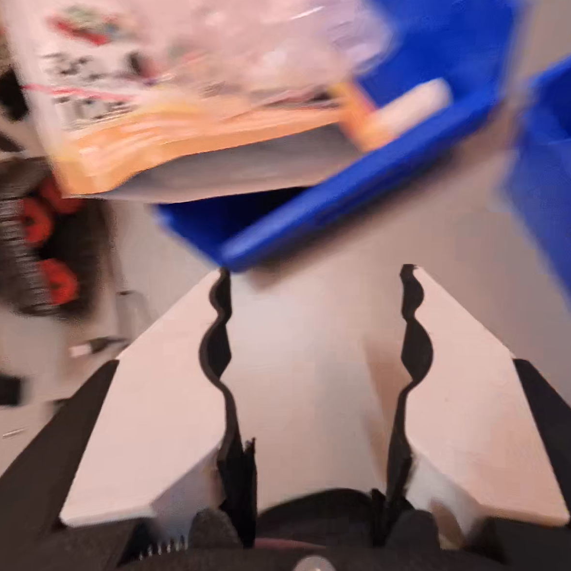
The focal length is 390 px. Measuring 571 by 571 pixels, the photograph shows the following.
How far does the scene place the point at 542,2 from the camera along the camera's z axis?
0.968 ft

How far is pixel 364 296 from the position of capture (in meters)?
0.284

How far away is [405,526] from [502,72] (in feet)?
0.836

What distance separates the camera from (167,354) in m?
0.094

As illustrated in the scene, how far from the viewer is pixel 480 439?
67mm

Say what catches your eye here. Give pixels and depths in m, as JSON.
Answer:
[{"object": "blue bin", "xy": [432, 56], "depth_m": 0.276}]

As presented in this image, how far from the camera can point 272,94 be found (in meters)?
0.269

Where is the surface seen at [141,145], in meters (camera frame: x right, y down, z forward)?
(-0.069, -0.067, 0.203)

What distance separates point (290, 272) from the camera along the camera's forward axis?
30.2 cm

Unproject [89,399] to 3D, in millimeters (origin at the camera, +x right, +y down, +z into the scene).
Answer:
(-40, 24, 83)

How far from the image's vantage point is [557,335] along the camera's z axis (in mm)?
247

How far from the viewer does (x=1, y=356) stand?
1.146 ft
